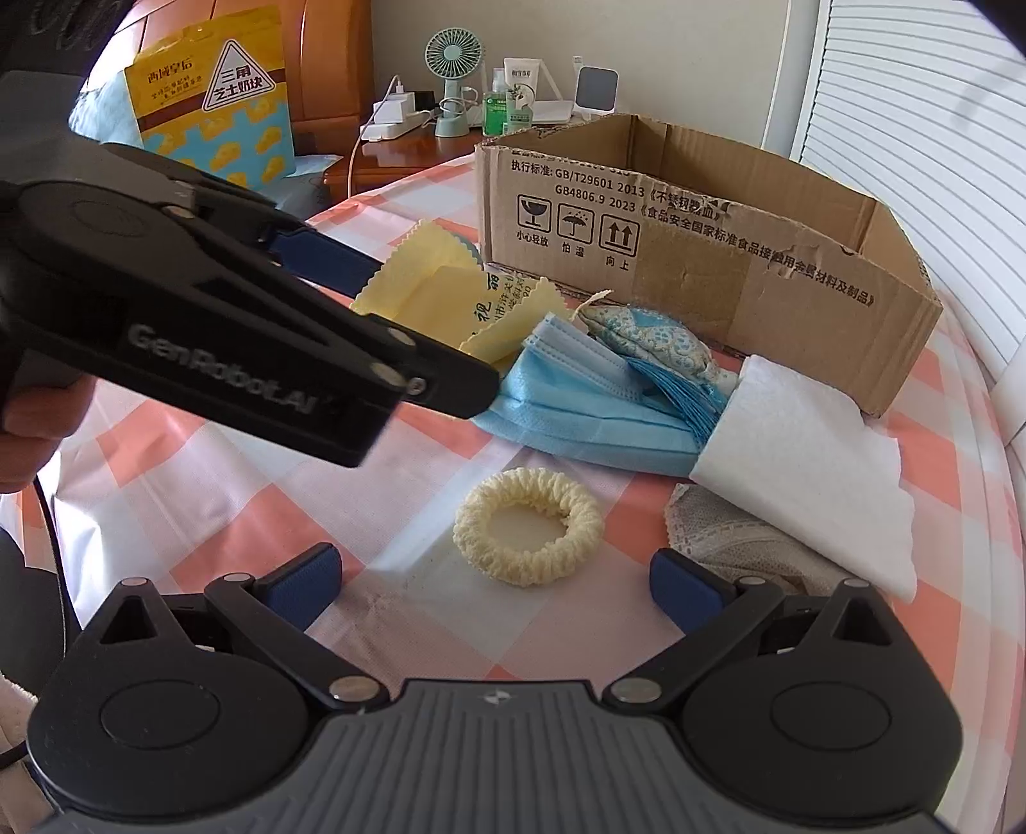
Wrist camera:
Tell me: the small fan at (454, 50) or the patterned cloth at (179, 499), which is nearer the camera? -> The patterned cloth.
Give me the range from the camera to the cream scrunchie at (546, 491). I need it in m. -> Approximately 0.160 metres.
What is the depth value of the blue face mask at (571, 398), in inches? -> Approximately 6.5 inches.
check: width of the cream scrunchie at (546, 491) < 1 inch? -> Nope.
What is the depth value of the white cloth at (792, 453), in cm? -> Approximately 15.0 centimetres.
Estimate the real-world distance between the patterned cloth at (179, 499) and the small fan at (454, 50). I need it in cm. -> Approximately 82.0 centimetres.
